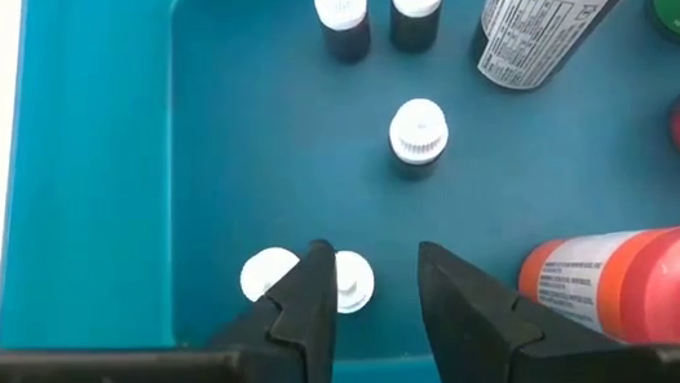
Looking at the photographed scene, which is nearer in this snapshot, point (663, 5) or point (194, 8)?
point (663, 5)

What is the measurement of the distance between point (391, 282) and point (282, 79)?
0.092 m

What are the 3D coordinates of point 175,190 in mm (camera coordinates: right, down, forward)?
(-67, 0, 170)

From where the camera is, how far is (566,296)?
0.354 ft

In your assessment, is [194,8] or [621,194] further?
[194,8]

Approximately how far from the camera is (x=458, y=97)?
164mm

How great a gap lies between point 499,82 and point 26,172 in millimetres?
151

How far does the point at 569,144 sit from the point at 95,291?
16.9cm

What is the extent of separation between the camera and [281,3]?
0.179 m

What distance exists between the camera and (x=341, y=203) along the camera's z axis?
0.162 meters

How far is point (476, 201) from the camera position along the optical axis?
0.512 ft

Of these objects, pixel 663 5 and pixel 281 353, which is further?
pixel 663 5

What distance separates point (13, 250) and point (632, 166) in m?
0.194

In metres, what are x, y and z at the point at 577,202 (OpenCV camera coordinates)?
(0.086, 0.004, 0.152)

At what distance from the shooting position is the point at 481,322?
0.227 ft

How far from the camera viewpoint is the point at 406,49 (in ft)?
0.545

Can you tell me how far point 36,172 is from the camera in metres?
0.112

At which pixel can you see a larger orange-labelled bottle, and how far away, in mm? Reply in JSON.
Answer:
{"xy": [627, 289], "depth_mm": 83}
